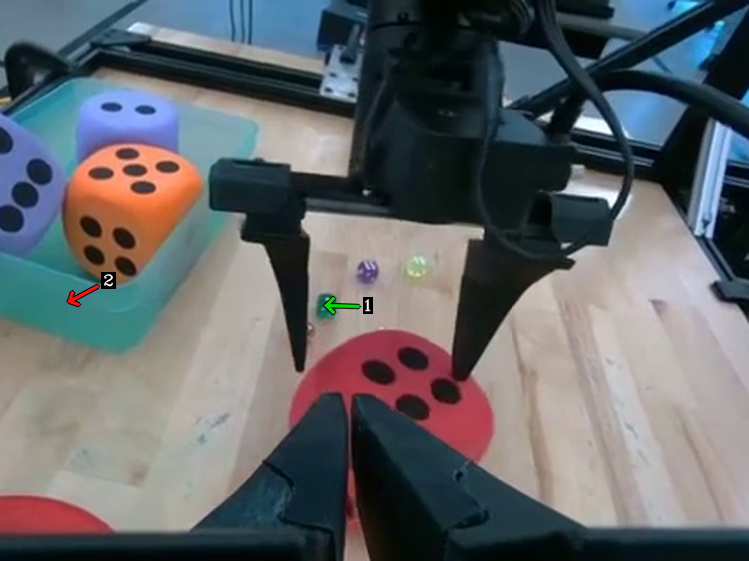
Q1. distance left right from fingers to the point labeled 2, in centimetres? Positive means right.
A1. -15.1

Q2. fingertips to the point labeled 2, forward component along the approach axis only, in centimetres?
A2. 22.7

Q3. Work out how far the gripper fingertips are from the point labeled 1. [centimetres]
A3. 31.2

